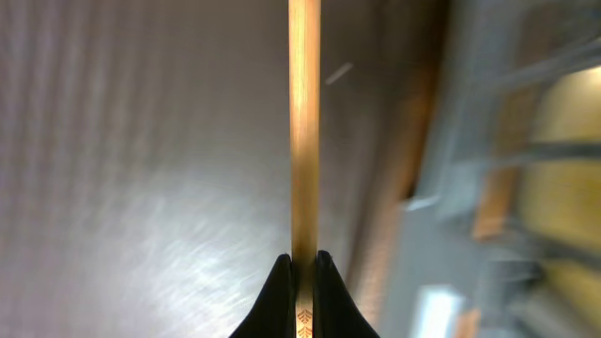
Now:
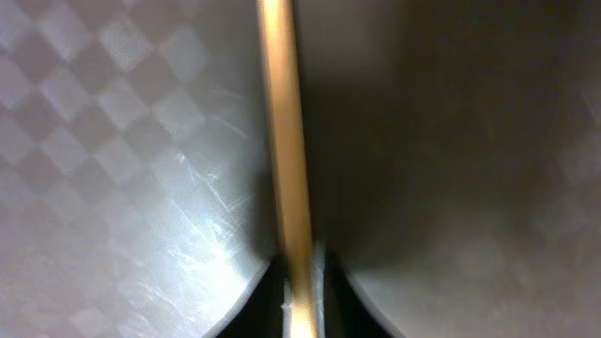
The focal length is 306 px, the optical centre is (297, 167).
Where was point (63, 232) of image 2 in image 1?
[29, 167]
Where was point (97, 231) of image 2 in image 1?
[47, 166]
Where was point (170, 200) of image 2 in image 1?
[87, 149]
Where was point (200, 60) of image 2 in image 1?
[103, 86]
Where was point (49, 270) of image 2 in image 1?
[18, 188]
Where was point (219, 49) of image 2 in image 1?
[112, 82]
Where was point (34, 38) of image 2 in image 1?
[26, 74]
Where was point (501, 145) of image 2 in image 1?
[233, 125]
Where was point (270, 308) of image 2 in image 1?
on the gripper
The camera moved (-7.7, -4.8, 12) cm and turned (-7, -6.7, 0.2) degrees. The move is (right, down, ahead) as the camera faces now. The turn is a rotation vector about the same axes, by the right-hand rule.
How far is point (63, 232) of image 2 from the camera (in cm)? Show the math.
In image 1: (29, 167)
Lens distortion: small
With the camera's turn undone = (29, 167) rotated by (7, 6.7, -0.2) degrees = (85, 132)
Parallax in y = 132 − 232 = -100 px
Pixels from centre = 132 − 167 = -35 px
Depth = (focal length × move down − pixels from centre × move ahead) / parallax = (306 × (-4.8) − (-35) × 12) / (-100) = (-1468.8 − (-420)) / (-100) = -1048.8 / (-100) = 10.5 cm
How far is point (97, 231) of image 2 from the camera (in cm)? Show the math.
In image 1: (47, 166)
Lens distortion: small
With the camera's turn undone = (47, 166) rotated by (7, 6.7, -0.2) degrees = (100, 131)
Parallax in y = 131 − 231 = -100 px
Pixels from centre = 131 − 167 = -36 px
Depth = (focal length × move down − pixels from centre × move ahead) / parallax = (306 × (-4.8) − (-36) × 12) / (-100) = (-1468.8 − (-432)) / (-100) = -1036.8 / (-100) = 10.4 cm
